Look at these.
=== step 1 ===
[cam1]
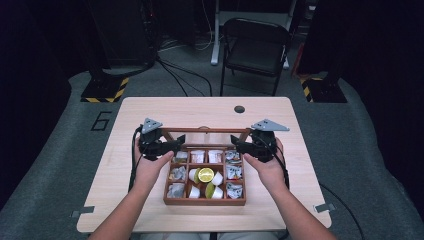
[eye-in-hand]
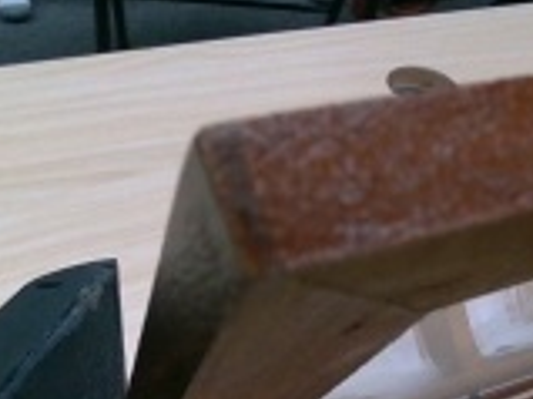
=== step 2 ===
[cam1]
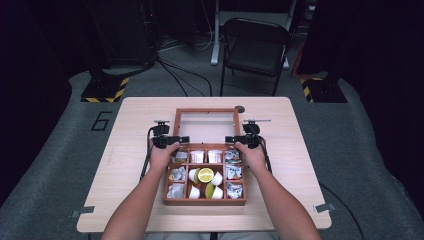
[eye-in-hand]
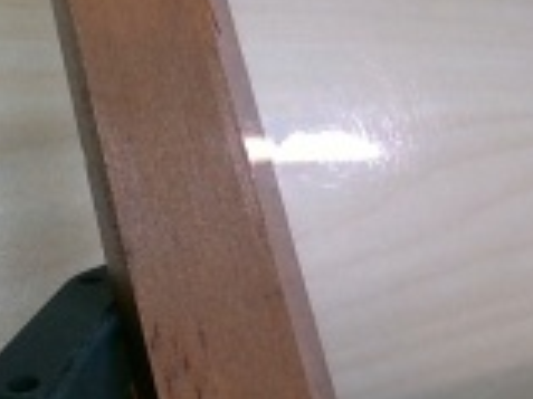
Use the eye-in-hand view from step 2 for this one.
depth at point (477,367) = 150 mm
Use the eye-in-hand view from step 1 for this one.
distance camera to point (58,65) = 457 mm
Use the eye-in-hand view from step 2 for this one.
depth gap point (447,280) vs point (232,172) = 75 mm
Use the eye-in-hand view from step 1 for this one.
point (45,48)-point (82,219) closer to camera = point (82,219)
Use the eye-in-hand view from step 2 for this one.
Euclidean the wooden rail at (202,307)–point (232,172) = 16 mm
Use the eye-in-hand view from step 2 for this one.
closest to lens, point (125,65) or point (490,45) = point (125,65)
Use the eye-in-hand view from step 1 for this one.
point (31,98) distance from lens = 428 mm
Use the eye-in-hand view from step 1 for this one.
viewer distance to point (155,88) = 450 mm
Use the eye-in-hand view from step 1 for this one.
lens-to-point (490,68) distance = 515 mm
